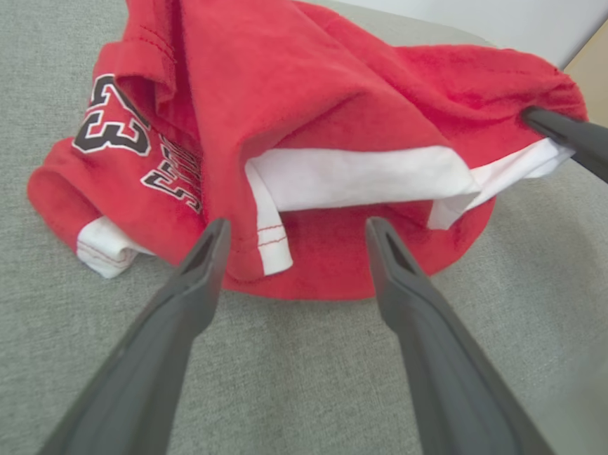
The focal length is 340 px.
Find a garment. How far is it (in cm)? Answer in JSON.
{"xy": [283, 126], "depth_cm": 10.5}
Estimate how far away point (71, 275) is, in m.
0.12
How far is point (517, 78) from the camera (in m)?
0.18
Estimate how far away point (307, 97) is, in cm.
10.4
